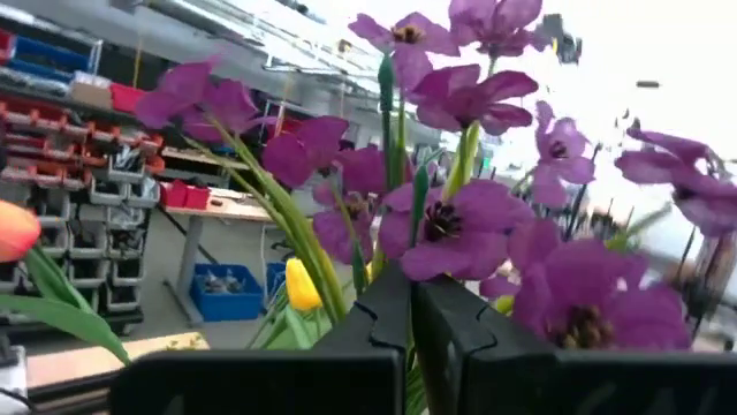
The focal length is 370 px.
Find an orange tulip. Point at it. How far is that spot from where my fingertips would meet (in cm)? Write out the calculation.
Where the fingertips would meet: pixel (406, 273), depth ≈ 10.9 cm
Orange tulip: pixel (19, 220), depth ≈ 22.4 cm
Ahead = object depth - fingertip depth = 22.4 - 10.9 = 11.5 cm
Right of the fingertips ≈ -22.4 cm
Down from the fingertips ≈ -1.2 cm
Distance = √(ahead² + right² + down²) = √(11.5² + (-22.4)² + (-1.2)²) = 25.2 cm
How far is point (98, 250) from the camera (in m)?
1.913
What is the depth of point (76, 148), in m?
1.774
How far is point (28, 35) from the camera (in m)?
3.236
